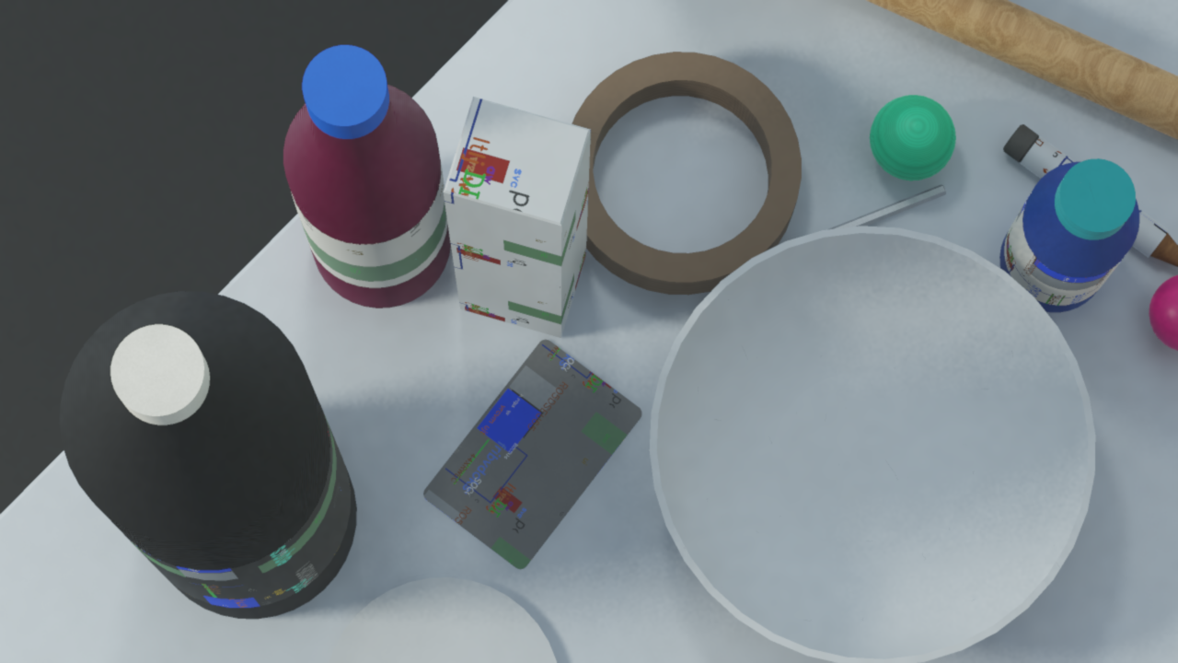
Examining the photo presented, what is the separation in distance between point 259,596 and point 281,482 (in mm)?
171

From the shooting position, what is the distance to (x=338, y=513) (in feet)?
3.921

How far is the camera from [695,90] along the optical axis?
131.2cm

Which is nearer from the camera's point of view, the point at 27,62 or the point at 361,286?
the point at 361,286

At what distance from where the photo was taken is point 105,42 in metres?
1.963

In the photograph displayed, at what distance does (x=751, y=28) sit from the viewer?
4.359 feet

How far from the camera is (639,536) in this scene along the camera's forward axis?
1281 millimetres

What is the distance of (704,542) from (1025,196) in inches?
8.35

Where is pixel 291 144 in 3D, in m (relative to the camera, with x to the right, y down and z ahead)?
(-0.114, -0.071, 1.161)

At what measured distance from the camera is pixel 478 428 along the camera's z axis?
1290mm

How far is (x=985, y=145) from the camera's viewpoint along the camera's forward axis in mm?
1319

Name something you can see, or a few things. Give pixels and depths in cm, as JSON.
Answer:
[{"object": "ball", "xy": [912, 137], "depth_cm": 128.2}, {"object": "bottle", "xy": [367, 181], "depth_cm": 113.9}]

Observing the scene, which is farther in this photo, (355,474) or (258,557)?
(355,474)

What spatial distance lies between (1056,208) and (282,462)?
34.9 cm

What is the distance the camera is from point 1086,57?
130.1cm

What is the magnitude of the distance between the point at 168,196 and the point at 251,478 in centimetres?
93.2

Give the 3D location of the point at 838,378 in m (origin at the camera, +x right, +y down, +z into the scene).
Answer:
(0.106, 0.020, 1.292)

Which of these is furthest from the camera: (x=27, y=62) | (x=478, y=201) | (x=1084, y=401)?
(x=27, y=62)
